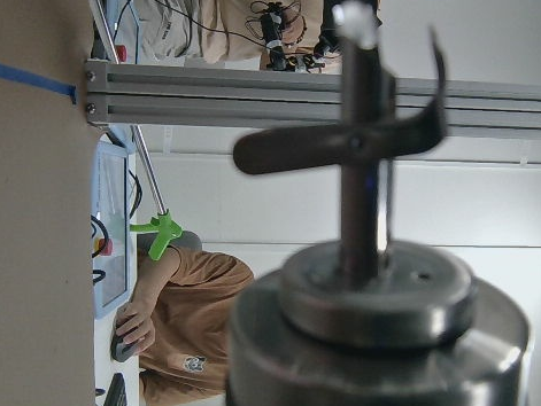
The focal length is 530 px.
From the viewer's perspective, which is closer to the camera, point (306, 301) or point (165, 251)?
point (306, 301)

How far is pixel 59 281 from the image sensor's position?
51.3 centimetres

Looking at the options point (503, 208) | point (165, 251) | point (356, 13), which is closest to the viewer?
point (356, 13)

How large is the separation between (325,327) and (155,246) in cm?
110.7

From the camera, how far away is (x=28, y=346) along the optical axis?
1.459 ft

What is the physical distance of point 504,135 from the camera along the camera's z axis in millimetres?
589

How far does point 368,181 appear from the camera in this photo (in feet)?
0.539

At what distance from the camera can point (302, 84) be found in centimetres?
56.9

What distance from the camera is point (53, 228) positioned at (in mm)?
498

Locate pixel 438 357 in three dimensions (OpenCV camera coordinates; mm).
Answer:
(50, 46, 153)

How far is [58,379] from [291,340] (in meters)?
0.422

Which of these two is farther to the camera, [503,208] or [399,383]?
[503,208]

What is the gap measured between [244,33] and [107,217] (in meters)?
0.892

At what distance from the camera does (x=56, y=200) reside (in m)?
0.503

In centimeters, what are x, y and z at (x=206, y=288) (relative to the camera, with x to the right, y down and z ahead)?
(-18.9, 25.4, 158.3)

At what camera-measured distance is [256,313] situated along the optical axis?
0.183 meters

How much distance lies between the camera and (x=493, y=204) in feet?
8.580

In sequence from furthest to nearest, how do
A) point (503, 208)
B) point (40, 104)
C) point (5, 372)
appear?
1. point (503, 208)
2. point (40, 104)
3. point (5, 372)

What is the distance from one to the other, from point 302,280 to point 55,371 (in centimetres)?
41.7

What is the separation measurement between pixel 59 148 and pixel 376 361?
0.429 metres

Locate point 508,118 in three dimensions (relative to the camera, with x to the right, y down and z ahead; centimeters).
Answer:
(26.8, -9.5, 58.4)

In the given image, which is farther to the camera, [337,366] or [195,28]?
[195,28]

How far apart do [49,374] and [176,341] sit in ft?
3.694
